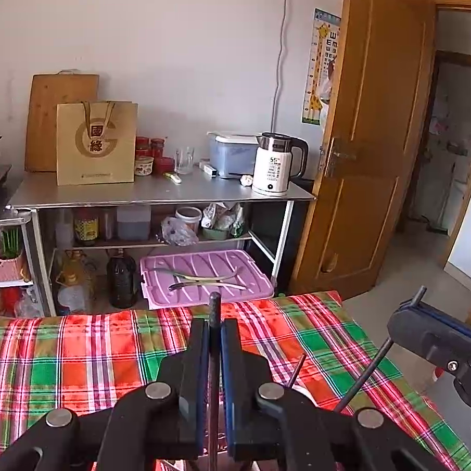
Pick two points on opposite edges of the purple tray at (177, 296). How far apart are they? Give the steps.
Real size ≈ 54.2 cm
Edge pixels: (142, 283), (262, 273)
Size in pixels = √((262 - 142)² + (283 - 273)²) = 120 px
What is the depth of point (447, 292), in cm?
211.9
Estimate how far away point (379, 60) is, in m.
1.15
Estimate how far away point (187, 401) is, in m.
0.08
